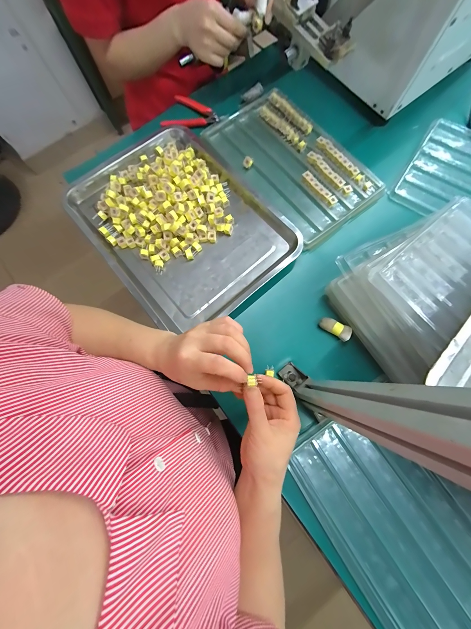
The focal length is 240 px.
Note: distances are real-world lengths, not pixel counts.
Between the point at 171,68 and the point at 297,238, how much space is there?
1.658 feet

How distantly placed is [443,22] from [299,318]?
0.469 m

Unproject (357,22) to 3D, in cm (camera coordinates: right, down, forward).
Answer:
(20.8, -49.7, 40.6)

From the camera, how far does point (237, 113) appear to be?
49.9 centimetres

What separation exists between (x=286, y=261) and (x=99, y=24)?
1.907 feet

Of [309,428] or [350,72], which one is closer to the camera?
[309,428]

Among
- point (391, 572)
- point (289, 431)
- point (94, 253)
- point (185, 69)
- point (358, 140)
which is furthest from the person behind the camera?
point (94, 253)

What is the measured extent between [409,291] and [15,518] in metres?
0.422

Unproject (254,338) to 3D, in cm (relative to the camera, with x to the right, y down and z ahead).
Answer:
(3.2, 4.1, 41.0)

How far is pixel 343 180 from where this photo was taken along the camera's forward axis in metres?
0.458

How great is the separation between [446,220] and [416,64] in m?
0.281

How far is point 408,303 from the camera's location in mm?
312

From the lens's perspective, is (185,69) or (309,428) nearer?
(309,428)

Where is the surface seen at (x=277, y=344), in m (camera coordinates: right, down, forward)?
(0.072, 0.051, 0.408)

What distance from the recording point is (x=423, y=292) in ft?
1.041

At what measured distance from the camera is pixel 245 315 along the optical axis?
408 mm

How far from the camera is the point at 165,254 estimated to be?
0.425 metres

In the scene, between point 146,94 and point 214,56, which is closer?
point 214,56

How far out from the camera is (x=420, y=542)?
0.315 metres

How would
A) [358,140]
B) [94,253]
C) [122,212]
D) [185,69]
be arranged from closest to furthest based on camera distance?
[122,212] → [358,140] → [185,69] → [94,253]

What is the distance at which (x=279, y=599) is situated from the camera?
0.842 feet

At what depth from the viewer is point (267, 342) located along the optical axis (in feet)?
1.344
